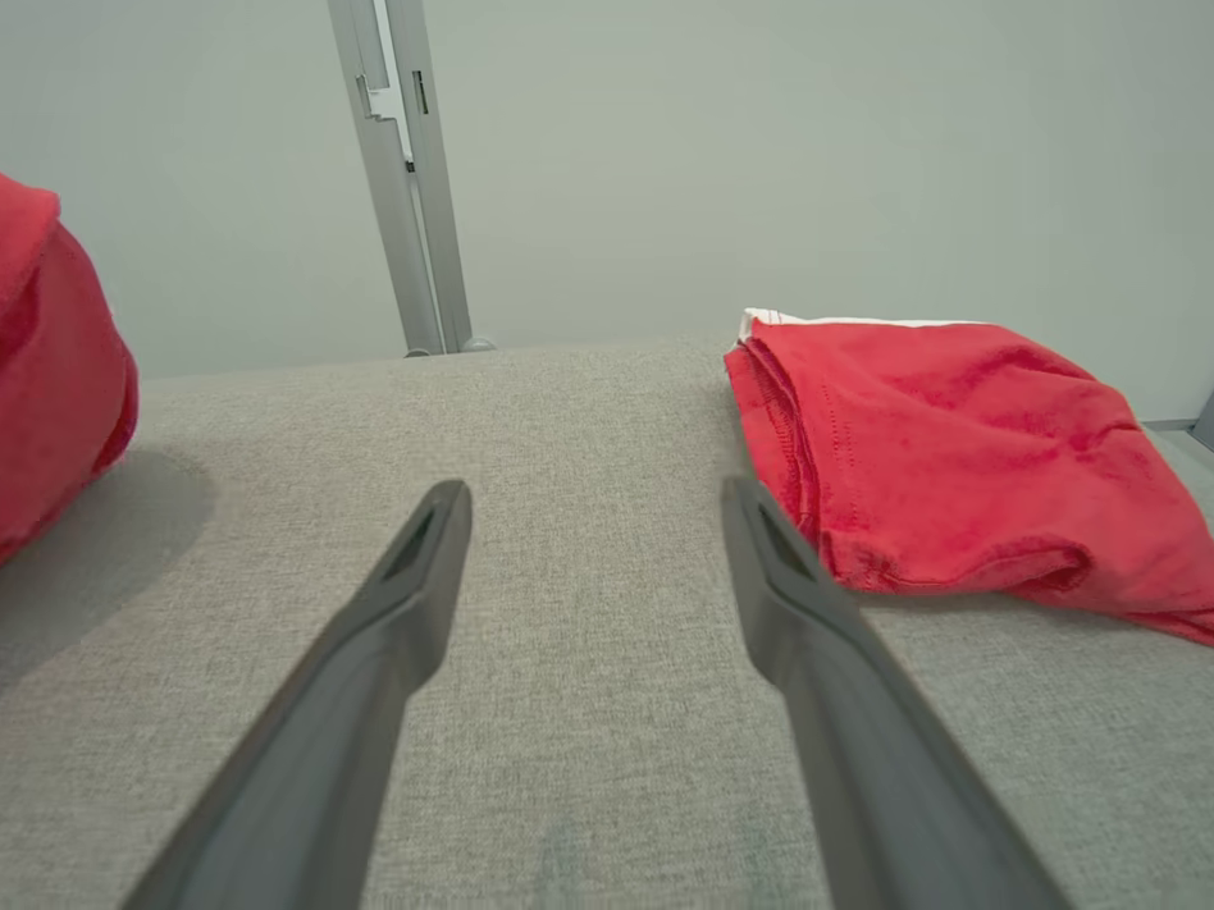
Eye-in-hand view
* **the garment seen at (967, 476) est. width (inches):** 6.1
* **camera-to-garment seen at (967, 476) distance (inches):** 9.0
